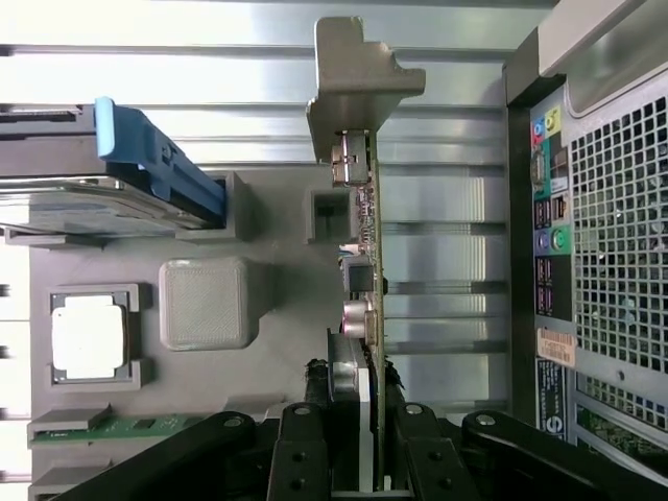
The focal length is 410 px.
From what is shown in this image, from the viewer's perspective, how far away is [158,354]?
26.1 centimetres

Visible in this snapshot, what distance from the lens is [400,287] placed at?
274 millimetres

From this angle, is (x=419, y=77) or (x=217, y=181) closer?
(x=419, y=77)

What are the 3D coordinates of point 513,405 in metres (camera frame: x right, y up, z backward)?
(0.114, -0.095, -0.259)

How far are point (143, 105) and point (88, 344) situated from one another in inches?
6.26

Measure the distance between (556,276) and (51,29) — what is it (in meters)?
0.363

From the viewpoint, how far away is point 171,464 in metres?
0.087

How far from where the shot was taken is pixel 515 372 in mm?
259

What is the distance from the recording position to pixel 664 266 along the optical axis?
16.2cm

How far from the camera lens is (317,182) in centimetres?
27.1

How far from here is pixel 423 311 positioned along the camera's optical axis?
274 millimetres

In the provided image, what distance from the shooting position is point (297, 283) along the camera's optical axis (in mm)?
267

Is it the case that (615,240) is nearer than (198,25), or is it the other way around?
(615,240)

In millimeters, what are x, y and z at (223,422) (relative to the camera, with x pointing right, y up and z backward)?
(-28, -43, -105)

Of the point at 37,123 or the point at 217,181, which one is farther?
the point at 217,181

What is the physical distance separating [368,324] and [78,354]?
0.202 meters

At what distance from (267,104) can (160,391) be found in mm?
200
